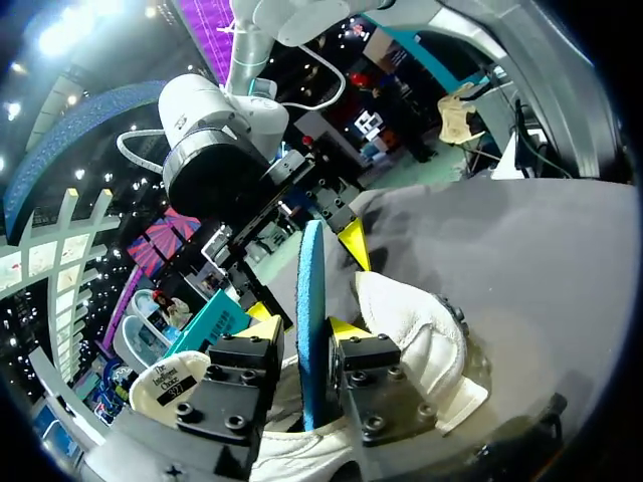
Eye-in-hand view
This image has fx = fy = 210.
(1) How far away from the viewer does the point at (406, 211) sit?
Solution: 40.0 centimetres
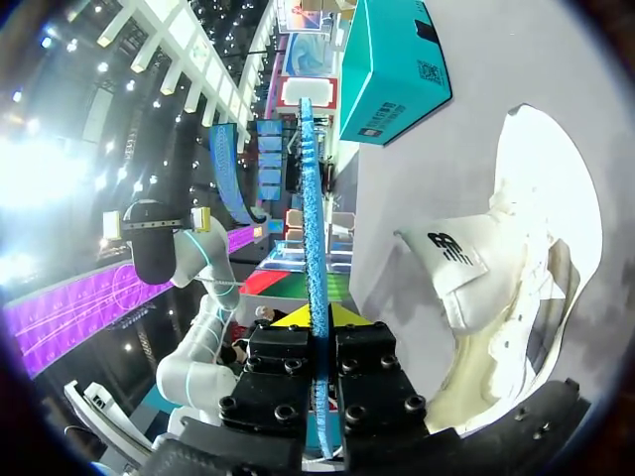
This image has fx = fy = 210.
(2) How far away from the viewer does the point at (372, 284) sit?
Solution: 66.1 centimetres
